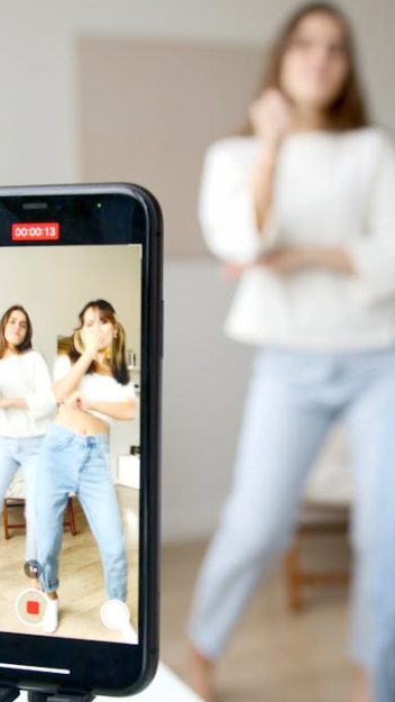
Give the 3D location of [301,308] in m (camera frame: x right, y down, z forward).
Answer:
(0.19, -0.08, 2.02)

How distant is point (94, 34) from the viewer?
9.85 feet

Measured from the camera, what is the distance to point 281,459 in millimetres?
1850

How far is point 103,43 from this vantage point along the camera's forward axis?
301 centimetres

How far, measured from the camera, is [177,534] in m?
3.27

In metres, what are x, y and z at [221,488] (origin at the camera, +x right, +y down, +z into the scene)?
(0.07, 0.41, 3.32)

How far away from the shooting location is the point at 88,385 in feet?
1.01

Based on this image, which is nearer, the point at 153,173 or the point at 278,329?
the point at 278,329

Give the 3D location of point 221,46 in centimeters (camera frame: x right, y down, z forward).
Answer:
(7, -87, 317)

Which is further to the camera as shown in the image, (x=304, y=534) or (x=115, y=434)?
(x=304, y=534)

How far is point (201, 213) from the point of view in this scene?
3177 millimetres

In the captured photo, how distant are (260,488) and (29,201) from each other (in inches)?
61.4

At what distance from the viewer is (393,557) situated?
1.49 m

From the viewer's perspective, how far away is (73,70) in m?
2.99

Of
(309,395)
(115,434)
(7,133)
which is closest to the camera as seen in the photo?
(115,434)

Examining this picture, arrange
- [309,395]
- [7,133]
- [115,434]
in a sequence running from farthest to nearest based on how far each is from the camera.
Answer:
1. [7,133]
2. [309,395]
3. [115,434]

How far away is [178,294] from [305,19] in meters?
1.30

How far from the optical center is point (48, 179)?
9.74 feet

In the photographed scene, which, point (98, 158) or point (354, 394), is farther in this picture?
point (98, 158)

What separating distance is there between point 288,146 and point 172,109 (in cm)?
118

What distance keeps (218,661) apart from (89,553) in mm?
2022

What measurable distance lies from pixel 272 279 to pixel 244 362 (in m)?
1.26

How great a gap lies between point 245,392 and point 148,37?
1061mm
